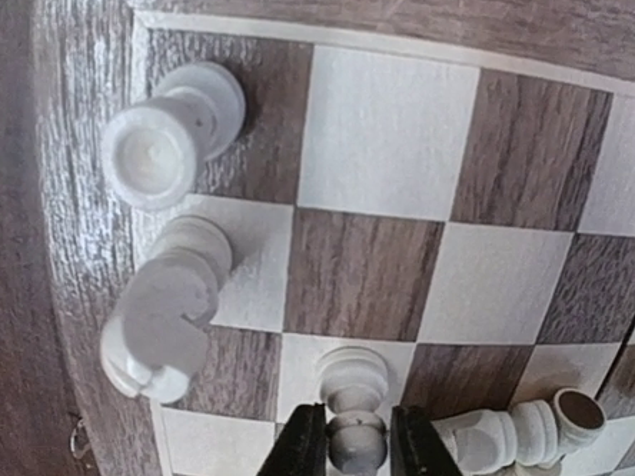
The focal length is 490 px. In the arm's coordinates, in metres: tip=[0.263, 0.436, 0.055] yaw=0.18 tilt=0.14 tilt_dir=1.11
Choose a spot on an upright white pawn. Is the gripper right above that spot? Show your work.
Upright white pawn: at (355, 428)
Spot straight below the gripper: (358, 429)
Offset right in the picture ≈ -0.002 m
Offset up in the picture ≈ 0.007 m
Picture right, in the arm's axes = (cos(yaw), sin(yaw)) = (cos(0.18), sin(0.18)) = (0.984, 0.179)
Picture up, in the arm's axes = (-sin(yaw), cos(yaw)) = (-0.179, 0.984)
Move = offset right × picture right + offset up × picture up = -0.002 × (0.984, 0.179) + 0.007 × (-0.179, 0.984) = (-0.003, 0.007) m
New position = tip + move = (0.263, 0.436) + (-0.003, 0.007) = (0.260, 0.443) m
Length of the move = √((-0.003)² + 0.007²) = 0.008 m
Lined up (within 0.02 m)? 0.008 < 0.02, so yes
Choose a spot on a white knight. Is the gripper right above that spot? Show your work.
White knight: at (160, 328)
Spot straight below the gripper: (358, 429)
Offset right in the picture ≈ -0.030 m
Offset up in the picture ≈ 0.039 m
Picture right, in the arm's axes = (cos(yaw), sin(yaw)) = (cos(0.18), sin(0.18)) = (0.984, 0.179)
Picture up, in the arm's axes = (-sin(yaw), cos(yaw)) = (-0.179, 0.984)
Move = offset right × picture right + offset up × picture up = -0.030 × (0.984, 0.179) + 0.039 × (-0.179, 0.984) = (-0.037, 0.033) m
New position = tip + move = (0.263, 0.436) + (-0.037, 0.033) = (0.226, 0.469) m
Length of the move = √((-0.037)² + 0.033²) = 0.050 m
Lined up (within 0.02 m)? 0.050 ≥ 0.02, so no
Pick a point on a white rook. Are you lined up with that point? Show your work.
White rook: at (158, 147)
Spot straight below the gripper: (358, 429)
Offset right in the picture ≈ -0.025 m
Offset up in the picture ≈ 0.065 m
Picture right, in the arm's axes = (cos(yaw), sin(yaw)) = (cos(0.18), sin(0.18)) = (0.984, 0.179)
Picture up, in the arm's axes = (-sin(yaw), cos(yaw)) = (-0.179, 0.984)
Move = offset right × picture right + offset up × picture up = -0.025 × (0.984, 0.179) + 0.065 × (-0.179, 0.984) = (-0.036, 0.059) m
New position = tip + move = (0.263, 0.436) + (-0.036, 0.059) = (0.227, 0.495) m
Length of the move = √((-0.036)² + 0.059²) = 0.069 m
Lined up (within 0.02 m)? 0.069 ≥ 0.02, so no
